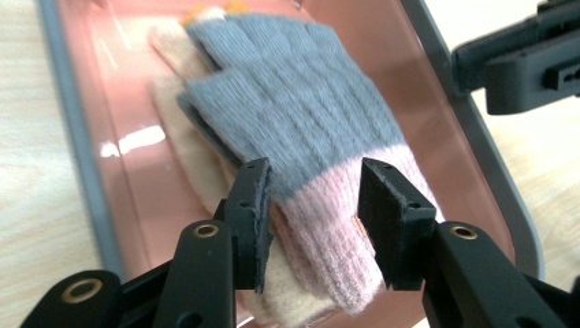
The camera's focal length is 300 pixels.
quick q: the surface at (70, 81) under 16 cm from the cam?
Yes
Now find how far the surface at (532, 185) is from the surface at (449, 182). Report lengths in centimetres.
I get 22.3 cm.
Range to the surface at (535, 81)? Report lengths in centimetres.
Somewhere near 11.2 cm.
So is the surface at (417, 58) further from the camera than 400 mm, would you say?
No
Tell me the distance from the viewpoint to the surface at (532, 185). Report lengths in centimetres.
About 33.0 cm.
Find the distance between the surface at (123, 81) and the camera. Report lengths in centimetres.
Somewhere near 18.0 cm.
